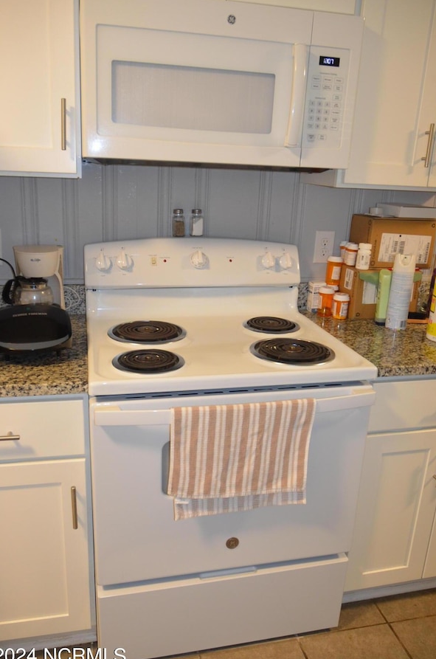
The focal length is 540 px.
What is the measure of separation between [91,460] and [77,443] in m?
0.07

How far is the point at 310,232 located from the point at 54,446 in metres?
1.23

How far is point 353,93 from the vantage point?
1.61 m

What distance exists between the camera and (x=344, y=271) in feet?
6.64

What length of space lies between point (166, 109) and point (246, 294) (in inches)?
27.2

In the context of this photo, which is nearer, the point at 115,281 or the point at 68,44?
the point at 68,44

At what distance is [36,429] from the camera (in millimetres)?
1379

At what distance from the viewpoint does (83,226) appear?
1.87m

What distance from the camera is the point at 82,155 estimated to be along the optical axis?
150cm

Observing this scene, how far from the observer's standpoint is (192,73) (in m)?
1.50

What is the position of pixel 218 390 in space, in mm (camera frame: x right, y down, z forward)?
(2, 156, 1408)

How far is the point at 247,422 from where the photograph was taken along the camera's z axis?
137 cm

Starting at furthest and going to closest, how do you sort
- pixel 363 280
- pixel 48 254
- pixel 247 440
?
pixel 363 280
pixel 48 254
pixel 247 440

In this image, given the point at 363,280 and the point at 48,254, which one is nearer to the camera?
the point at 48,254

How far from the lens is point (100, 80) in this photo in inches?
56.0

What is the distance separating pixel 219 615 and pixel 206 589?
4.5 inches

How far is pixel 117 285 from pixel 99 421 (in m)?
0.62

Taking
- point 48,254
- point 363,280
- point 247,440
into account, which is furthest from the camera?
point 363,280

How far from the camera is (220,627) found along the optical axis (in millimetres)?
1606

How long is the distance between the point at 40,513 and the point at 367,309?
4.21 feet

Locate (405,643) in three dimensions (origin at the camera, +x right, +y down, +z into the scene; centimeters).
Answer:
(59, 100, 173)

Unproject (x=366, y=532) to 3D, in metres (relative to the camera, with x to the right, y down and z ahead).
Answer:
(0.47, 0.64, 1.73)

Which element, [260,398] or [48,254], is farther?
[48,254]
